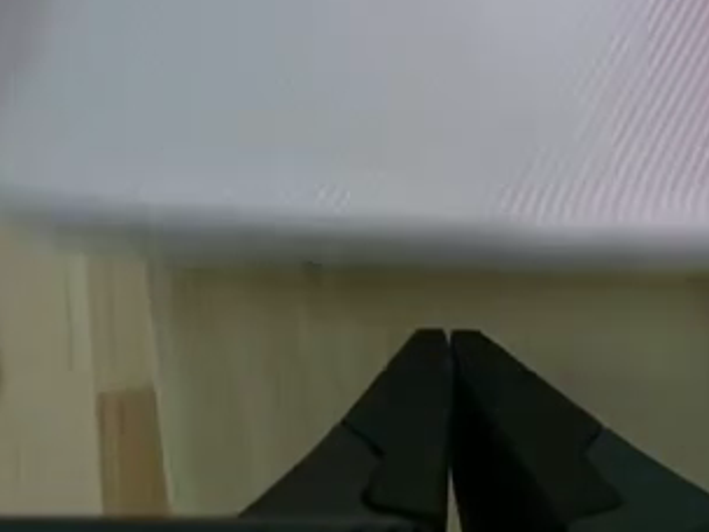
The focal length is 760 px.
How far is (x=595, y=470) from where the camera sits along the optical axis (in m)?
0.065

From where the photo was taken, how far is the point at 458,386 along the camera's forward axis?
0.087 metres

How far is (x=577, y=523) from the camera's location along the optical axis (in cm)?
5.7

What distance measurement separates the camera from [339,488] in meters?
0.063
